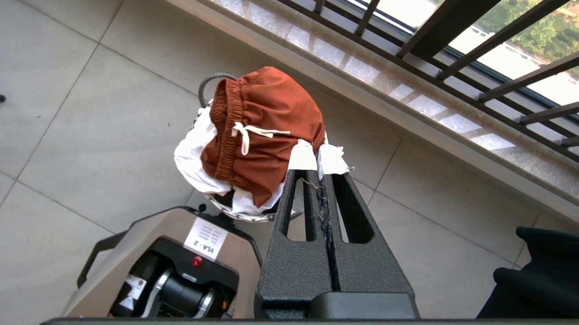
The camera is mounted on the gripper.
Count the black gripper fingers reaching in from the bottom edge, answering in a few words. Two gripper fingers
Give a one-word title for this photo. Laundry
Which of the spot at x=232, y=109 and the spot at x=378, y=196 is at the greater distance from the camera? the spot at x=378, y=196
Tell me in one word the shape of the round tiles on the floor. Rectangular
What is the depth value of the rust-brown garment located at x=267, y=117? 66 centimeters
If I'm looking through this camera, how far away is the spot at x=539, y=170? 87 centimeters
